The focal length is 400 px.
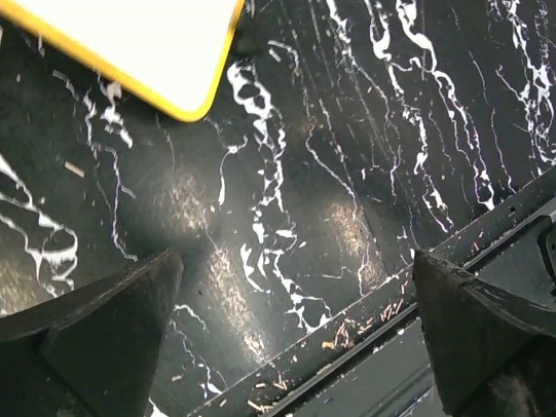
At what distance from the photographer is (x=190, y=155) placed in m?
0.269

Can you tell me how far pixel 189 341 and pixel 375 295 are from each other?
163 millimetres

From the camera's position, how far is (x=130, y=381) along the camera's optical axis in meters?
0.111

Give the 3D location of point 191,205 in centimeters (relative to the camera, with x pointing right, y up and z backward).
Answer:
(-5.7, 0.2, -26.9)

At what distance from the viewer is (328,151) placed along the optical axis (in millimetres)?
309

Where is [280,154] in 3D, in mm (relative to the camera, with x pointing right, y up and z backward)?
(2, 40, -294)

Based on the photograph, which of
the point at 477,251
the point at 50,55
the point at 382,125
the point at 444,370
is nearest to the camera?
the point at 444,370

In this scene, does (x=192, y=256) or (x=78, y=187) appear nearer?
(x=78, y=187)

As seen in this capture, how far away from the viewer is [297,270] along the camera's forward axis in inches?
11.75

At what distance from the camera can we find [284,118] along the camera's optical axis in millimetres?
295

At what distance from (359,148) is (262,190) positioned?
0.090m

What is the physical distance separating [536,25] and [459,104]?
0.501ft

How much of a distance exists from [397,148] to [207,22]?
0.183m

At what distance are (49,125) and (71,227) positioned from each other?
0.061 m

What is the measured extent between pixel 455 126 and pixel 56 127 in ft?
1.052

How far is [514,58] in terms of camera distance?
0.394 m

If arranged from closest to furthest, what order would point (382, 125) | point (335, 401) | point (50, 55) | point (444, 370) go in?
point (444, 370)
point (50, 55)
point (335, 401)
point (382, 125)

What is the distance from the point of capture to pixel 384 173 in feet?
1.082

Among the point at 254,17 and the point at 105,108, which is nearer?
the point at 105,108

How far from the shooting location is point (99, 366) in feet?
0.310

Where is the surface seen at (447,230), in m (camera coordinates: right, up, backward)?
(0.154, -0.020, -0.356)

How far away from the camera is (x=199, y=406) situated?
270 millimetres

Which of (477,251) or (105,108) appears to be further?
(477,251)
